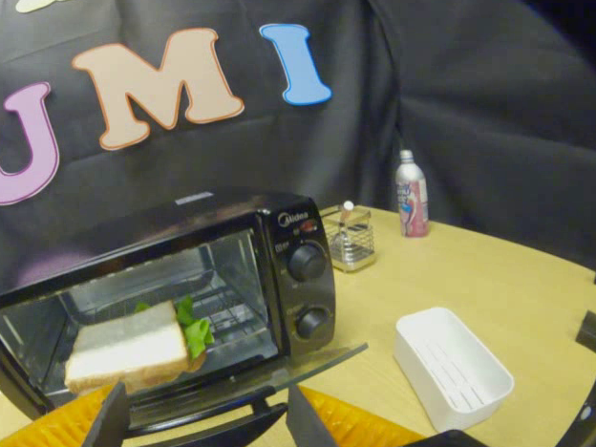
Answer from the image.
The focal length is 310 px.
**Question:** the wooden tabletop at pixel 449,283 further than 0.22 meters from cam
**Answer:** yep

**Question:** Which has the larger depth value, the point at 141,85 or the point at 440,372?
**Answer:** point at 141,85

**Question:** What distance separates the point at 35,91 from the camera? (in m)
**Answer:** 0.475

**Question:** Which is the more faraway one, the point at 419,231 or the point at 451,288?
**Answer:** point at 419,231

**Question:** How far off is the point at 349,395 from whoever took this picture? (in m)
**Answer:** 0.268

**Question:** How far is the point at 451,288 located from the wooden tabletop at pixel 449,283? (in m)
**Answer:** 0.020

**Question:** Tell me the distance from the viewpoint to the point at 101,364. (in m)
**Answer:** 0.187

